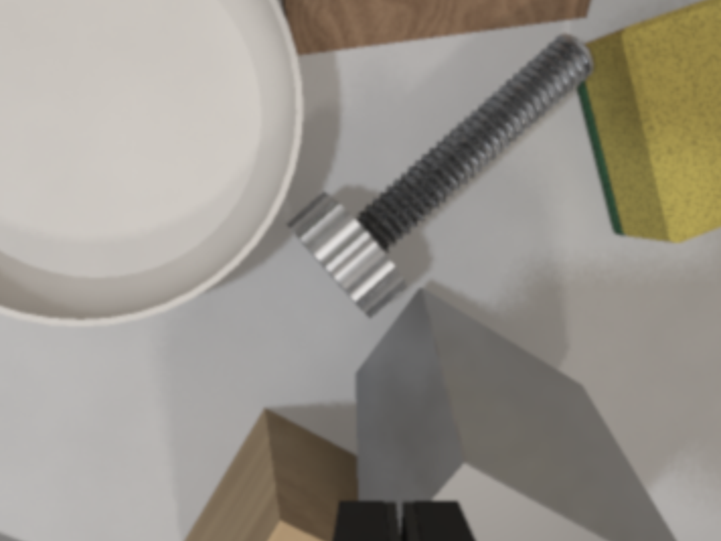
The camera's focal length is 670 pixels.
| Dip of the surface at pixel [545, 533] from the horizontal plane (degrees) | 17 |
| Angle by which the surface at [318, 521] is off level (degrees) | 90 |
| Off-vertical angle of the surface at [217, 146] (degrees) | 90 |
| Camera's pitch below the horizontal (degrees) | 77 |
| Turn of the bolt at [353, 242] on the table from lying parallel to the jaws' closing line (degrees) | 41 |
